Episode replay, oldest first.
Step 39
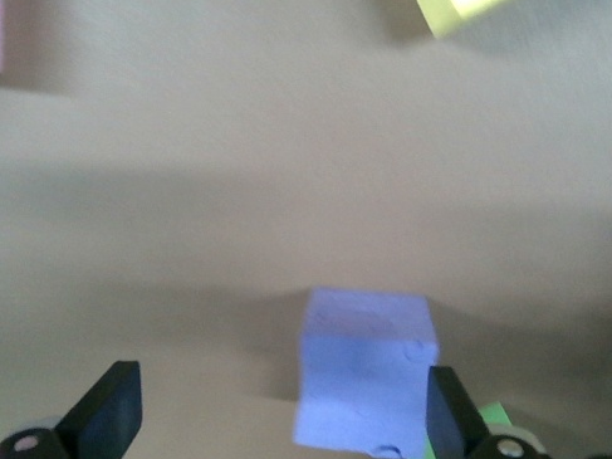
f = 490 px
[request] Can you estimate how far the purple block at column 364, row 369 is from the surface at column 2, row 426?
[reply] 252 millimetres
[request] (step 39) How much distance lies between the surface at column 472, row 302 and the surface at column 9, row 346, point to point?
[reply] 278 millimetres
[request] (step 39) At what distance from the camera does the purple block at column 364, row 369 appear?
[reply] 214 millimetres
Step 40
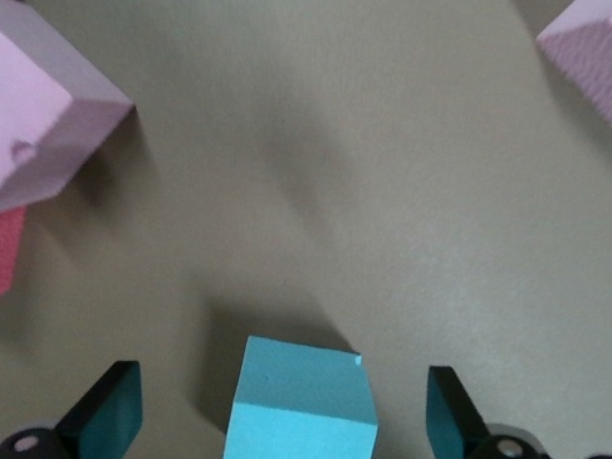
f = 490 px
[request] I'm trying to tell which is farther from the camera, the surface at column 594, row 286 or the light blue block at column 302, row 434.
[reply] the surface at column 594, row 286
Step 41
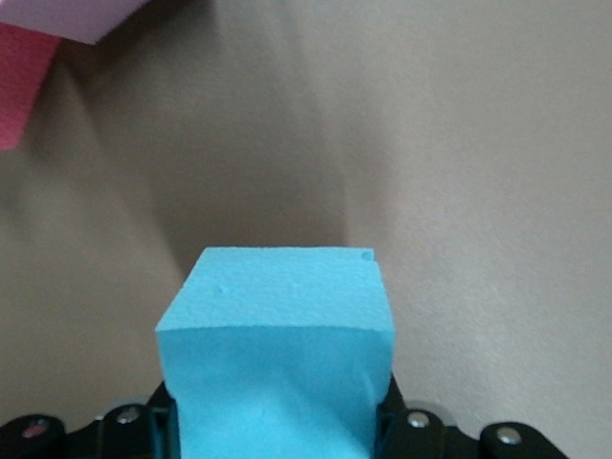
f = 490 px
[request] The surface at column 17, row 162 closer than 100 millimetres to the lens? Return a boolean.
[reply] false
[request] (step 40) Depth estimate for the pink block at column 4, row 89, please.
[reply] 167 millimetres
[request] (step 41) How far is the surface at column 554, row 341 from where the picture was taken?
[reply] 206 millimetres
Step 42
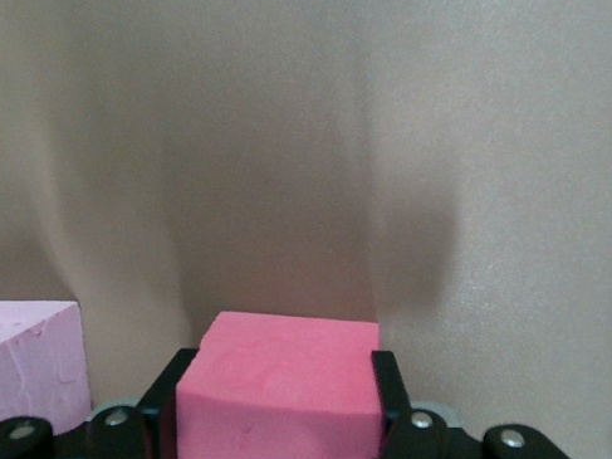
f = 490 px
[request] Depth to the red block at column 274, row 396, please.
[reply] 131 millimetres
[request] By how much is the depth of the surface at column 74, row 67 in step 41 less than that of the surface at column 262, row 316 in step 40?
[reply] 57 millimetres
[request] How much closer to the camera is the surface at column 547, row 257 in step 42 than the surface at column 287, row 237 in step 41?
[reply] 38 millimetres
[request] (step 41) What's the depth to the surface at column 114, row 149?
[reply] 199 millimetres
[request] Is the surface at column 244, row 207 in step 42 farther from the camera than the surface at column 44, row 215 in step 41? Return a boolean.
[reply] false
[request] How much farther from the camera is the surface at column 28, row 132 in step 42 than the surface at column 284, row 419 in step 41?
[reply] 60 millimetres
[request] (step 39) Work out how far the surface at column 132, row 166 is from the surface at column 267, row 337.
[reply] 122 millimetres
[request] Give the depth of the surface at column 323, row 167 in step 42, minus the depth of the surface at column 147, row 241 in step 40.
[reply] -69 millimetres
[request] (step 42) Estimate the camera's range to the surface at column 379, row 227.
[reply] 172 millimetres
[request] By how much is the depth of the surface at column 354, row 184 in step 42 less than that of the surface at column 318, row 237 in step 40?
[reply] 69 millimetres
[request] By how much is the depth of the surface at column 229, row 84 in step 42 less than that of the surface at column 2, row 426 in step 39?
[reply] 149 millimetres
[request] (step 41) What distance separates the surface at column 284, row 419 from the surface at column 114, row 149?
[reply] 131 millimetres
